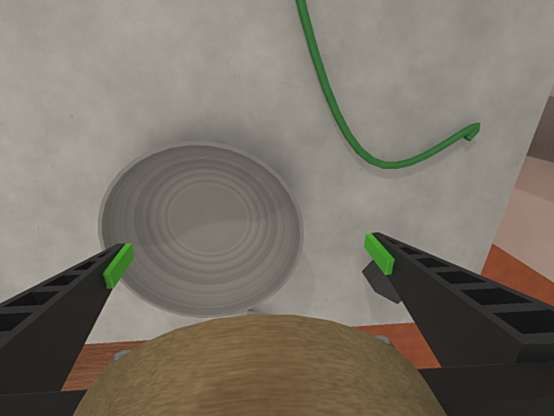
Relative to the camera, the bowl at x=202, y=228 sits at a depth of twenty-seven centimetres.
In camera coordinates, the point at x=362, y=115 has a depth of twenty-five centimetres.
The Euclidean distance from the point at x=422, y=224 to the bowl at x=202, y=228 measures twenty-three centimetres.
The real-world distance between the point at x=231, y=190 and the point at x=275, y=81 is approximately ten centimetres.
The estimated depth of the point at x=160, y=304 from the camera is twenty-five centimetres.
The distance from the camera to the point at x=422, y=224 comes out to thirty centimetres.
